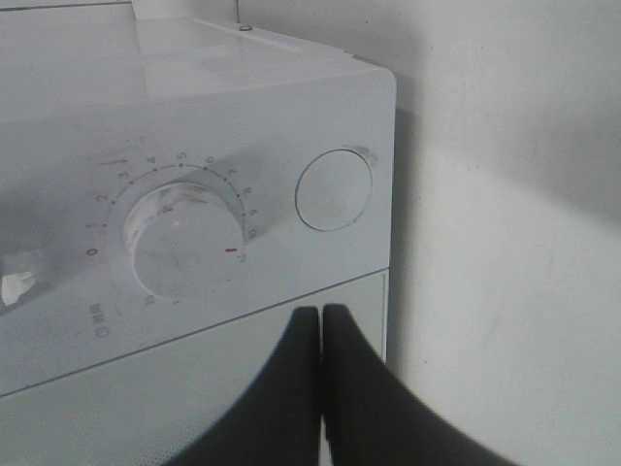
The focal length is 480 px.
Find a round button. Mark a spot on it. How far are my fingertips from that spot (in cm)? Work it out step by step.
Where the fingertips would meet: at (311, 341), depth ≈ 12.0 cm
Round button: at (335, 189), depth ≈ 19.3 cm
Forward = object depth - fingertip depth = 19.3 - 12.0 = 7.3 cm
Right of the fingertips ≈ 0.9 cm
Down from the fingertips ≈ -4.1 cm
Distance = sqrt(forward^2 + right^2 + down^2) = sqrt(7.3^2 + 0.9^2 + (-4.1)^2) = 8.4 cm
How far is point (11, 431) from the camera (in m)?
0.17
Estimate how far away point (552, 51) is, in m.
0.14
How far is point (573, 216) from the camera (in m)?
0.15
